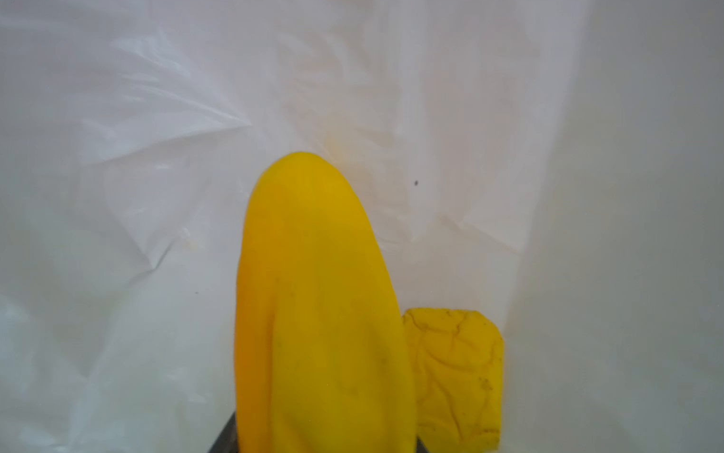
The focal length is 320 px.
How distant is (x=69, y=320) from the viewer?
0.147 metres

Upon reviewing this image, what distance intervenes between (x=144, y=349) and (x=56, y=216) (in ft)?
0.329

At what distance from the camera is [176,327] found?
0.165 m

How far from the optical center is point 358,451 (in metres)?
0.072

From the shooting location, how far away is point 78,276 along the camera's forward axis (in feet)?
0.523

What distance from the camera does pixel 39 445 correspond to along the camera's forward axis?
0.119m

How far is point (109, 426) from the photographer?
0.132m

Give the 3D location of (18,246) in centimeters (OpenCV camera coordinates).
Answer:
(-19.6, 1.0, 15.6)

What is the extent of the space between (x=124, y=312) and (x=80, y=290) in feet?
0.090

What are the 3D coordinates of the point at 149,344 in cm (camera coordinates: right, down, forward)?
(-11.5, 6.0, 15.6)

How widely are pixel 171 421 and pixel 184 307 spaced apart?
0.056m

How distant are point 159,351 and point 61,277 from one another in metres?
0.069

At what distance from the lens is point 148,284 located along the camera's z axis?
171mm

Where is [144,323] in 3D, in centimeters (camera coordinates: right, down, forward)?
(-12.1, 5.0, 16.0)

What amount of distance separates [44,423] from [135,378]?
39 mm

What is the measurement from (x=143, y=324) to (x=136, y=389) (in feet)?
0.104

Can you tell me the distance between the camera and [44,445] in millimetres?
120

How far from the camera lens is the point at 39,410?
0.410 ft
